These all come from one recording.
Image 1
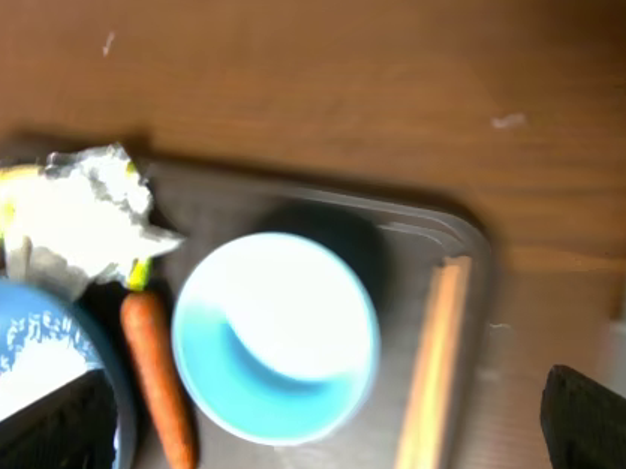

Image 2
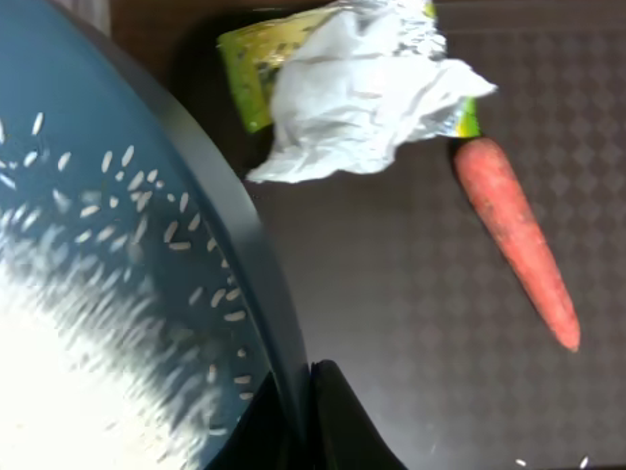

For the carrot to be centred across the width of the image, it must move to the left.
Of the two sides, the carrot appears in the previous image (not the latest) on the left.
